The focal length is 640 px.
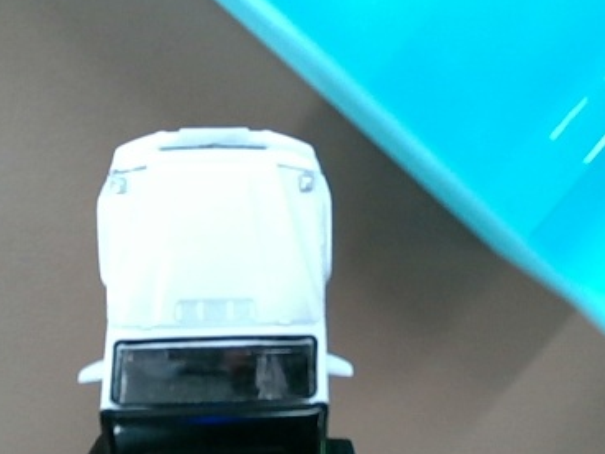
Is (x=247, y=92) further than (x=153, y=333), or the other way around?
(x=247, y=92)

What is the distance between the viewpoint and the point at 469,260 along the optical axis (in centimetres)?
30.6

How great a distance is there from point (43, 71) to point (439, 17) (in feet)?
0.58

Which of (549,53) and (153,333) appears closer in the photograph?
(153,333)

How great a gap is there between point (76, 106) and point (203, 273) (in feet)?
0.57

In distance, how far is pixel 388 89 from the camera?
29.0cm

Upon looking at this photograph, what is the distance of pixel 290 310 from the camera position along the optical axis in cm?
13.1

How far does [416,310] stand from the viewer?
306 millimetres

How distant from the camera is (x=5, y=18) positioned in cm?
26.4

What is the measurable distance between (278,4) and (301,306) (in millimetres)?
186

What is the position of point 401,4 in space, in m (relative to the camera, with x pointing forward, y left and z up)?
(0.285, -0.044, 0.098)

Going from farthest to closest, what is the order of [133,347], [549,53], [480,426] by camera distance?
[480,426], [549,53], [133,347]

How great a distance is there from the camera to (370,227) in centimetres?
29.7

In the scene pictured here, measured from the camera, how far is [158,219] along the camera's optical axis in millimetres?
131

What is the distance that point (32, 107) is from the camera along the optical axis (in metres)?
0.27

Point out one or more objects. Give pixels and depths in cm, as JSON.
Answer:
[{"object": "bin", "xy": [597, 56], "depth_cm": 30.0}, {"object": "white jeep toy", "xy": [214, 264], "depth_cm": 13.0}]

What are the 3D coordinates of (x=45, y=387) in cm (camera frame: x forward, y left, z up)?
(28.9, 12.0, -7.5)

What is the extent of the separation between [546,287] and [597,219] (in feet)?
0.15
